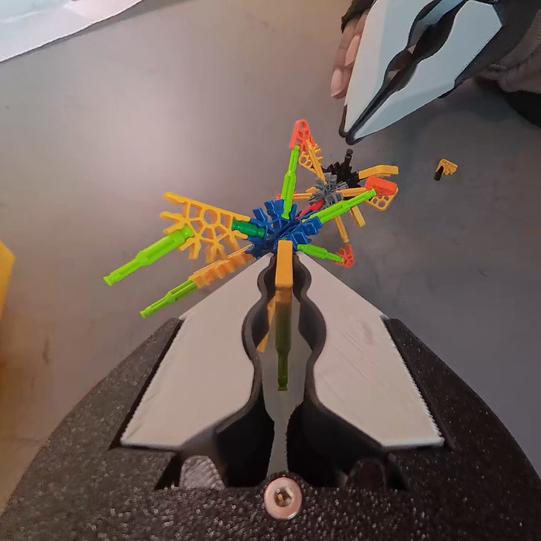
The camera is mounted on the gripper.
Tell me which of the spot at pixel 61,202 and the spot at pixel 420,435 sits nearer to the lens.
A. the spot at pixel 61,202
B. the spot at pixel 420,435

B

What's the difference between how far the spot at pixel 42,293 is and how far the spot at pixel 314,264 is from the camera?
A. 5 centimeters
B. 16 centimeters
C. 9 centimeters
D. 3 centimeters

A

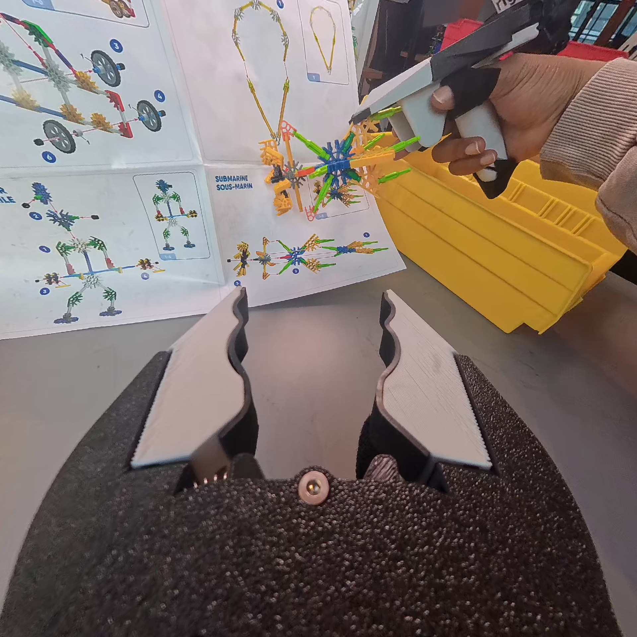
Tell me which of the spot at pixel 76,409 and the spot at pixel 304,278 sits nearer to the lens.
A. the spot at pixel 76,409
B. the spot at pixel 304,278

A

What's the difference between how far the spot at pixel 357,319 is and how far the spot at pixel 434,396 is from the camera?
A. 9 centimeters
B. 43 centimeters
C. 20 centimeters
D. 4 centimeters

C

